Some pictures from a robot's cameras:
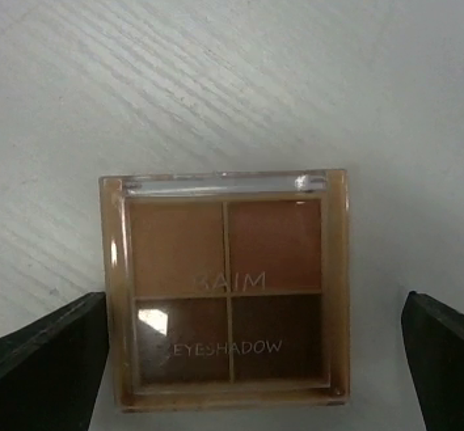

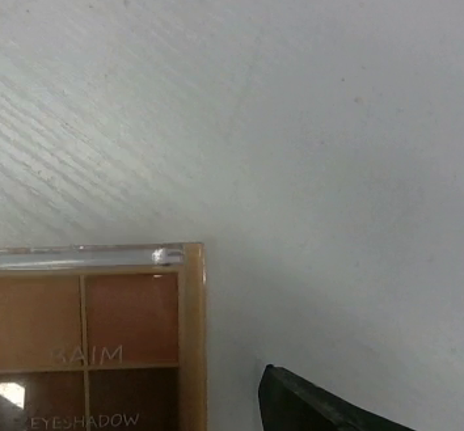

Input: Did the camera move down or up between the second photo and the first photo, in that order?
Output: Down.
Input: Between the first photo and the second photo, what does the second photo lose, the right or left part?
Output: Left.
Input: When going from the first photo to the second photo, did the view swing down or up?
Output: Up.
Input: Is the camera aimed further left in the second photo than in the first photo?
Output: No.
